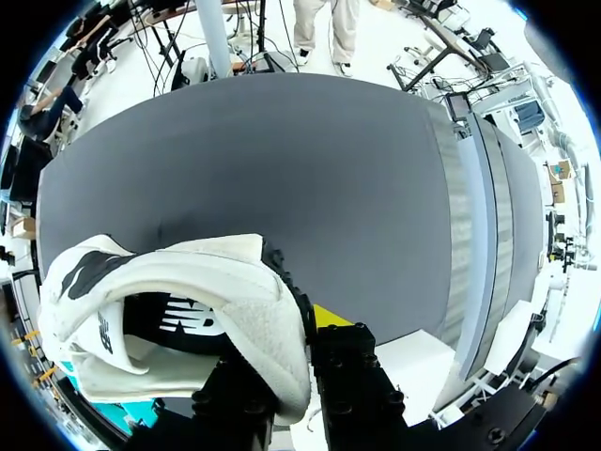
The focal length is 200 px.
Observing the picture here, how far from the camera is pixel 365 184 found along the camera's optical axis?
390 mm

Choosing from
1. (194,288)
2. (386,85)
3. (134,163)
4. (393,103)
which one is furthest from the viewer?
(386,85)

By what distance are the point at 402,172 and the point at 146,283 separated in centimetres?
48.4

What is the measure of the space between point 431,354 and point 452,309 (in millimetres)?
230

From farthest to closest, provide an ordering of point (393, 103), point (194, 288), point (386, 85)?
point (386, 85), point (393, 103), point (194, 288)

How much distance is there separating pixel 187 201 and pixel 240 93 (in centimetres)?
26.4

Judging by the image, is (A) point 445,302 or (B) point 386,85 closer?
(A) point 445,302

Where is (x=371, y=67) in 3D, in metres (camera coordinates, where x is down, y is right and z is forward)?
(-1.420, 0.631, 1.203)

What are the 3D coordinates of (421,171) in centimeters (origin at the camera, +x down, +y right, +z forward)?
(-14.7, 30.5, 41.2)

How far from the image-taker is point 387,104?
1.317 ft

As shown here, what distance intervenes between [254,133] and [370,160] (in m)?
0.25

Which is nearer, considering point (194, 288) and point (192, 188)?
point (194, 288)

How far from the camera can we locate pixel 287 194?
1.208ft

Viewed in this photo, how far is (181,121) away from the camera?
334 mm

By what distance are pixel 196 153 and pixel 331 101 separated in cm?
31.6

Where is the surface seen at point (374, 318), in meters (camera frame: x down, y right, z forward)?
(0.198, 0.170, 0.395)

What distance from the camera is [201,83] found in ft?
1.11

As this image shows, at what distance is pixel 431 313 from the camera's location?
421 millimetres

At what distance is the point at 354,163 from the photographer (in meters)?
0.39

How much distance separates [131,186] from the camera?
0.32m

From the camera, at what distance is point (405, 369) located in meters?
0.28

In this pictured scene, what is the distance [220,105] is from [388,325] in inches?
24.91

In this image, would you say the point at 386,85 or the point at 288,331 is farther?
the point at 386,85
